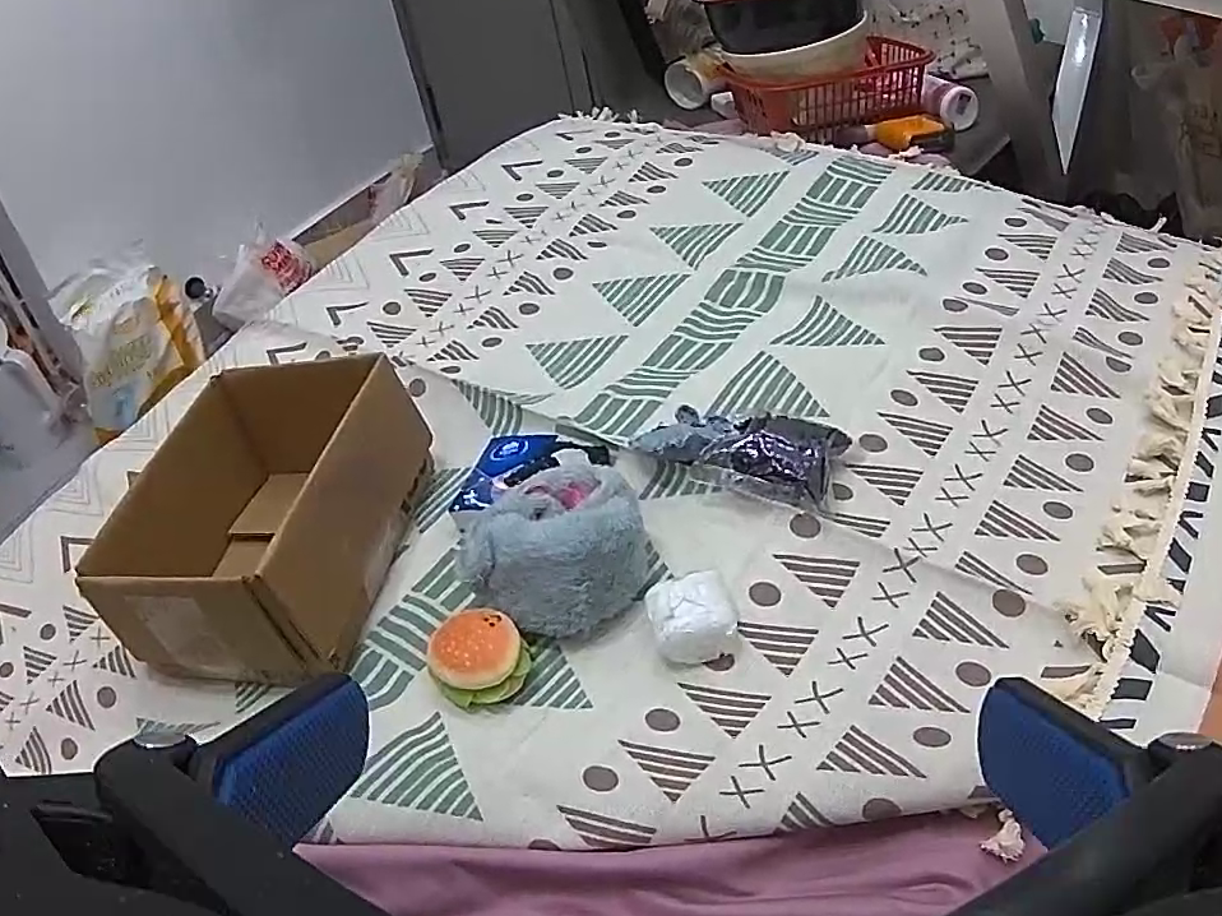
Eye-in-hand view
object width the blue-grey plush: 9.8 cm
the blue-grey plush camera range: 47.8 cm
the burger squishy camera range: 47.2 cm
